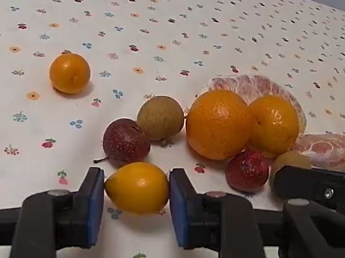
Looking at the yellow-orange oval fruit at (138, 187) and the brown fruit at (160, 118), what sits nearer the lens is the yellow-orange oval fruit.
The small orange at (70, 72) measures 0.027 metres across.
